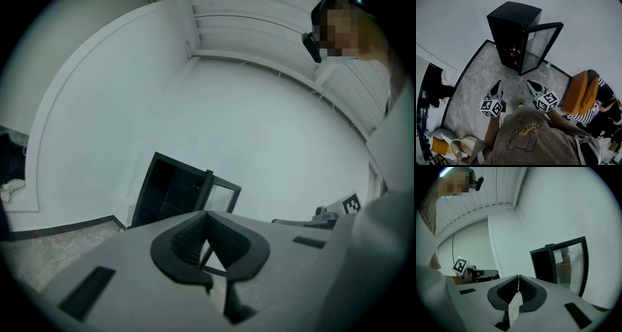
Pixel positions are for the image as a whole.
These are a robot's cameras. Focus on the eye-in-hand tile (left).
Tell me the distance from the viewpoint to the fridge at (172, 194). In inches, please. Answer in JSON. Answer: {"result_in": 31.5}
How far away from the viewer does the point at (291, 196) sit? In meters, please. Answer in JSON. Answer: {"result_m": 0.750}
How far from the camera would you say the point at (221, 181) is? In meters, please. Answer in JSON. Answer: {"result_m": 0.527}
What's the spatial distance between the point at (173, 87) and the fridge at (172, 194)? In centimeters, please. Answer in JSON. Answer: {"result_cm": 139.6}
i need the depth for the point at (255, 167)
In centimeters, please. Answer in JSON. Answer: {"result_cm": 85.6}
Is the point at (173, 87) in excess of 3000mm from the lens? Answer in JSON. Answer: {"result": false}
